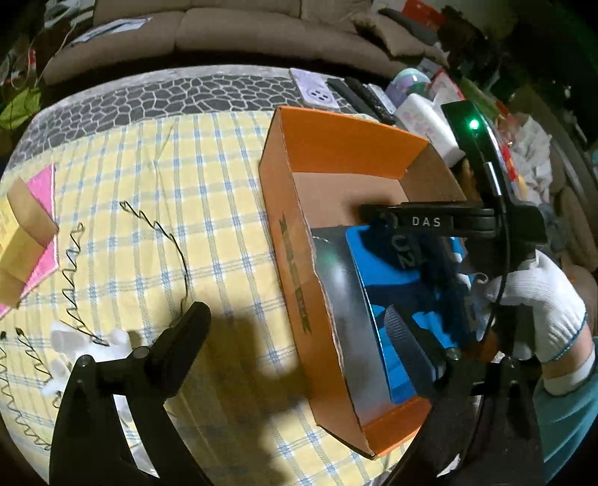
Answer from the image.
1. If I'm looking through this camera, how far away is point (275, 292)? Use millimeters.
216
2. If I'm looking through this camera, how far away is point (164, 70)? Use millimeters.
317
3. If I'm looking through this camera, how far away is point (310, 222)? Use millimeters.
260
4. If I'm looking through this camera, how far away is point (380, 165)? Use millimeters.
311
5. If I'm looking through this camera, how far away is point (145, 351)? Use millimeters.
64
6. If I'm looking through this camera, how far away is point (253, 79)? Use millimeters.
373
